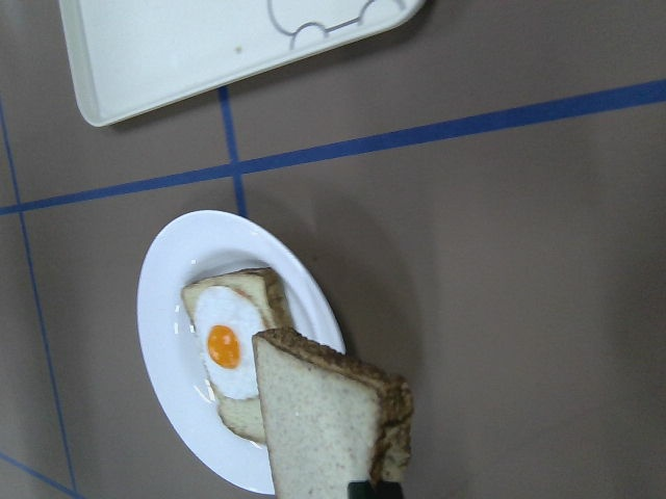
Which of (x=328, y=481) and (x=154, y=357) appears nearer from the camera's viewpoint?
(x=328, y=481)

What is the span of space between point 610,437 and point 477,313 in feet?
0.30

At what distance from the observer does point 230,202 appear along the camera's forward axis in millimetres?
394

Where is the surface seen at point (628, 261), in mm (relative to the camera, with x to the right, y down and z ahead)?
(146, 7, 238)

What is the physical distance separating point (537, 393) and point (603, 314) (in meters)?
0.06

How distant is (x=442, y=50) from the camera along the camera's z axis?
0.28m

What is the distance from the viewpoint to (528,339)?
272mm

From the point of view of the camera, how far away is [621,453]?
0.826 feet

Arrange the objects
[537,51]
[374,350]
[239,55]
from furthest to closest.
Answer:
[239,55] → [374,350] → [537,51]

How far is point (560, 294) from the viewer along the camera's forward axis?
0.848 ft

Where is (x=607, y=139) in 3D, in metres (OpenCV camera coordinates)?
(0.134, -0.053, 0.236)

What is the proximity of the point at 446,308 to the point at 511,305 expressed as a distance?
0.128ft

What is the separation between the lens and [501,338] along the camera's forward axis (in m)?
0.28

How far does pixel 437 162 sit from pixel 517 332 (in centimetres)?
10.9

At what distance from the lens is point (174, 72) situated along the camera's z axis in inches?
16.12

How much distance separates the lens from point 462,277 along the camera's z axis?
0.946 feet

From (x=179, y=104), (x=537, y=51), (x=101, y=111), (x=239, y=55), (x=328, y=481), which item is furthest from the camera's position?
(x=101, y=111)

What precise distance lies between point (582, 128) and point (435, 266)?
110mm

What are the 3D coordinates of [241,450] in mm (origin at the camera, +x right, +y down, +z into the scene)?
(-76, 167, 395)

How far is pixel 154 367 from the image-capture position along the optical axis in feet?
1.44

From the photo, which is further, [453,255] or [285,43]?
[285,43]

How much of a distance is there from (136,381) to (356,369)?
0.44 m

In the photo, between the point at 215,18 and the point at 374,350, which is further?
the point at 215,18
